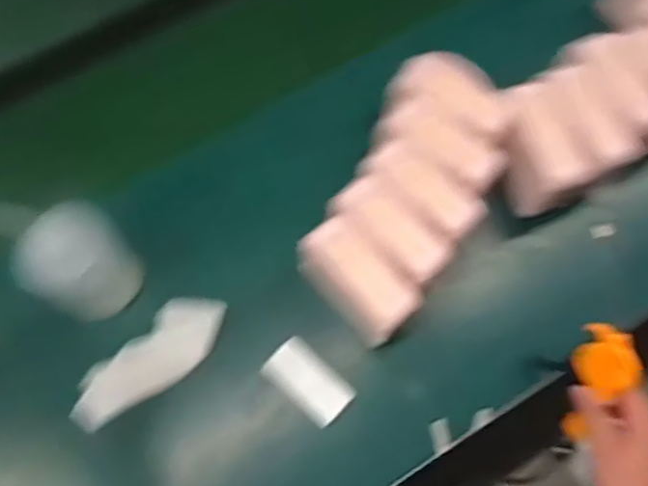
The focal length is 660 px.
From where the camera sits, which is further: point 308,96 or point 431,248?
point 308,96

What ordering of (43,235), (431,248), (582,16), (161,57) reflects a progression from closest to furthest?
(43,235) → (431,248) → (161,57) → (582,16)

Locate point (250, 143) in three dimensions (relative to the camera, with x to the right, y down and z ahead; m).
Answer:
(-0.083, -0.113, 0.745)

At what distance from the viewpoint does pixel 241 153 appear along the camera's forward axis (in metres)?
0.745

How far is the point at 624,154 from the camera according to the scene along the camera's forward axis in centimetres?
68.2

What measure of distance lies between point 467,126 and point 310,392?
1.053ft

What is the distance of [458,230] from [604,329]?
0.528 ft

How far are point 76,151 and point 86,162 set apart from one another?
0.015 m

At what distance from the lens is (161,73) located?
2.367 feet

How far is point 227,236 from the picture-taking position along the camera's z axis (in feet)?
2.438

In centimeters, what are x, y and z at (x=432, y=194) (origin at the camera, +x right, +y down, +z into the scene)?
(11.0, -5.0, 67.0)

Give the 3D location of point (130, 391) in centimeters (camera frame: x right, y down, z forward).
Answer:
(-19.6, 15.1, 66.8)

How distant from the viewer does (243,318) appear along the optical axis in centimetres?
73.4

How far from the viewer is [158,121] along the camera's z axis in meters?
0.726

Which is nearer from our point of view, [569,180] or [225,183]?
[569,180]

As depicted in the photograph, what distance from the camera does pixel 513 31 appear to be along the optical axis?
936mm

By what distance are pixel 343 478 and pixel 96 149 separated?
44.4cm

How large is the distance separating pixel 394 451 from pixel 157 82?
48.1cm

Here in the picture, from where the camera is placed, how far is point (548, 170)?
0.676 meters

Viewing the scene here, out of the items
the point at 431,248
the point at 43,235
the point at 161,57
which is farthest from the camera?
the point at 161,57

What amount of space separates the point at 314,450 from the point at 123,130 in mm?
406

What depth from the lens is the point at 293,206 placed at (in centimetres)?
75.3
